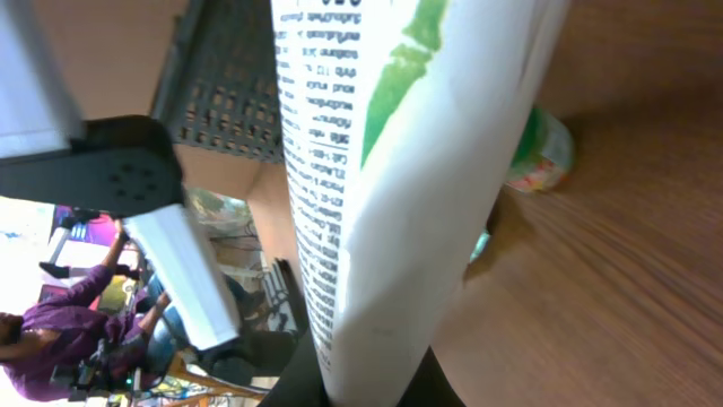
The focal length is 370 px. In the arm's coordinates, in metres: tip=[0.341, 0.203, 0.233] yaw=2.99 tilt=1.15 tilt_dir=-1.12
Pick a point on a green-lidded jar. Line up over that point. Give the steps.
Green-lidded jar: at (543, 158)
Spot straight below the gripper: (658, 357)
Gap right in the picture ≈ -0.025 m
Gap up in the picture ≈ 0.142 m
Picture right, in the arm's axes = (cos(yaw), sin(yaw)) = (cos(2.99), sin(2.99)) = (-0.989, 0.151)
Picture up, in the arm's axes = (-sin(yaw), cos(yaw)) = (-0.151, -0.989)
Move = gap right × picture right + gap up × picture up = -0.025 × (-0.989, 0.151) + 0.142 × (-0.151, -0.989) = (0.003, -0.144) m
New position = tip + move = (0.341, 0.203) + (0.003, -0.144) = (0.344, 0.059) m
Distance to move = √(0.003² + (-0.144)²) = 0.144 m
Lined up before moving (within 0.02 m)? 0.144 ≥ 0.02, so no
